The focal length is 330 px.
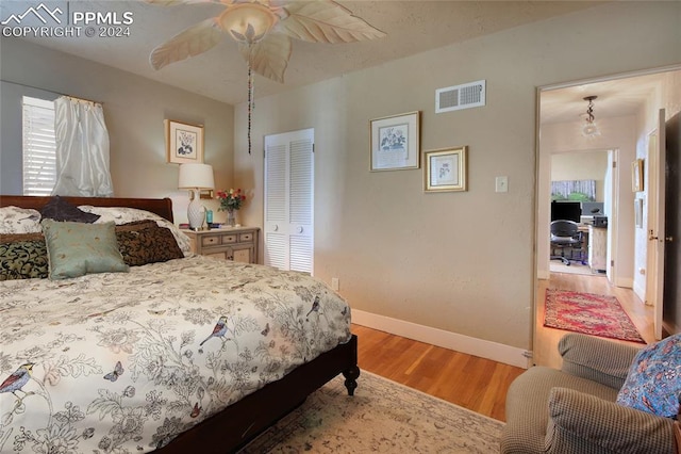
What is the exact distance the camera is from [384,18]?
2.30 metres

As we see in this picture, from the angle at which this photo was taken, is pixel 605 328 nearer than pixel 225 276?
No

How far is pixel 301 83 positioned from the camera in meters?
3.48

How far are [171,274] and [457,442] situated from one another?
1.81m

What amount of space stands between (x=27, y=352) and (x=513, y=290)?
8.88 ft

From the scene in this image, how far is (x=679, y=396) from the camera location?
93cm

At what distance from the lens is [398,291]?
3.04 meters

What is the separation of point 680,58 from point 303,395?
2933 millimetres

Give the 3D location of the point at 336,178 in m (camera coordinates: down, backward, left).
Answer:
(-0.50, -3.38, 0.04)

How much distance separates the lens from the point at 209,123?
394 centimetres

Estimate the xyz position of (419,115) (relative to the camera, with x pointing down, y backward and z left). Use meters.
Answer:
(-0.97, -2.85, -0.69)

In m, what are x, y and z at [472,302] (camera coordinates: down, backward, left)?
(0.61, -2.65, -1.08)

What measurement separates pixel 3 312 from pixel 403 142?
274 centimetres

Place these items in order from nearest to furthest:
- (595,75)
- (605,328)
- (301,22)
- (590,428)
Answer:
(590,428)
(301,22)
(595,75)
(605,328)

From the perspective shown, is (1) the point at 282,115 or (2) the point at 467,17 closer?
(2) the point at 467,17

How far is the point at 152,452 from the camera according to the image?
3.42ft

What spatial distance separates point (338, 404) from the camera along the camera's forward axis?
6.37 feet

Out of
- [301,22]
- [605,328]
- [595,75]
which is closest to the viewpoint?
[301,22]

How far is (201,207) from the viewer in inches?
139

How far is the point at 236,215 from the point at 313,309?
2.85 m

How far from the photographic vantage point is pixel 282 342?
4.89ft

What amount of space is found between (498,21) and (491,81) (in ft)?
1.29

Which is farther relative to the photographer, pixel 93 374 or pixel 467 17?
pixel 467 17
